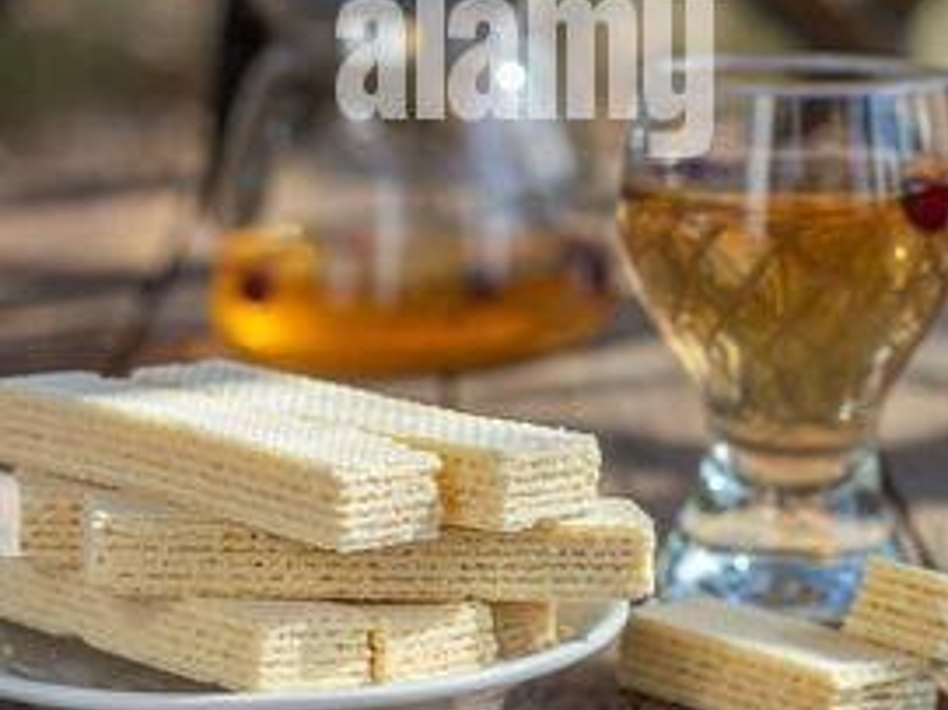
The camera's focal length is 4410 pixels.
Length of the straight line joining the glass of tea at (795, 302) and the glass teapot at (390, 201) (millimetres)?
Answer:
269 mm
How far back from the lens is the glass teapot at (390, 201) (millimetres)?
Answer:
1148 mm
What's the depth to the glass of tea at (795, 302) (millimetres)?
Answer:
894 mm
What's the as-the-crow-flies distance from the point at (446, 491) to the point at (652, 124) (millimetres)?
Answer:
146 mm
distance the point at (460, 33) and the point at (914, 592)
Give it in millimetres.
Answer:
341 mm
Checking: how far is the point at (446, 491) from my camera right now (millimetres)?
Answer:
788 mm
Is the point at (914, 592) more than 2000 mm from where the picture was taken? (yes/no)
Answer:
No
Tell me whether the point at (460, 33) is closer to the camera than the point at (652, 124). (yes/no)
Answer:
No
